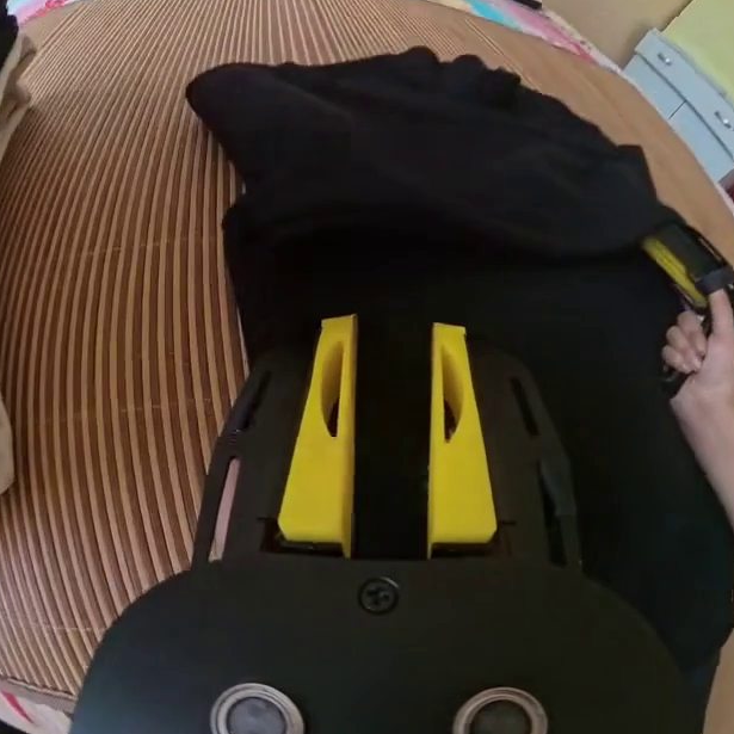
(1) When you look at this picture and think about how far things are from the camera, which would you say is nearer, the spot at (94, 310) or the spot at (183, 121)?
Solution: spot at (94, 310)
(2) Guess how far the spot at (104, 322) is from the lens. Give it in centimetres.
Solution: 16.4
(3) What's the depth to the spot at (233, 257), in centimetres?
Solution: 19.1
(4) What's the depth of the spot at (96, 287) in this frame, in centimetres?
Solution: 16.8
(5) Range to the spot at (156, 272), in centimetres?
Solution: 18.1
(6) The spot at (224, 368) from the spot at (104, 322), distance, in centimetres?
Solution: 8.2
